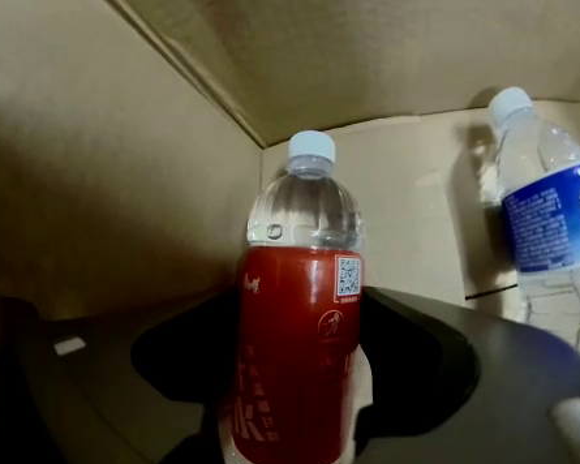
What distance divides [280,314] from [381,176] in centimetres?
11.5

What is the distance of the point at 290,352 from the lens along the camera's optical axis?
0.267 ft

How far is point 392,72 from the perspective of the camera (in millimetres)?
86

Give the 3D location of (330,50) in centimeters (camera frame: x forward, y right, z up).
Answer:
(7.5, 2.1, 9.6)

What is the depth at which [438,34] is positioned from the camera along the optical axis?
0.176 ft

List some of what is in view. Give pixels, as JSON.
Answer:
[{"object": "blue-labelled water bottle", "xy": [551, 237]}, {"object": "red-labelled bottle", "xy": [297, 361]}]

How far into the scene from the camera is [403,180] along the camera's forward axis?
12.6 centimetres

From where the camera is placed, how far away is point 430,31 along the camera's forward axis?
0.054 m

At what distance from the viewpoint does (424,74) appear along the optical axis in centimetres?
8.3

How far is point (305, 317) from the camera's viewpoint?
8.2cm

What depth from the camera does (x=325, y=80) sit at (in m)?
0.097

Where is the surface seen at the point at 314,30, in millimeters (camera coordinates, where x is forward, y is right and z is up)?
(64, 11, 98)

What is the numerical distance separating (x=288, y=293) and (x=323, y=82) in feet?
0.401

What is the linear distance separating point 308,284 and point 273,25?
4.81 inches
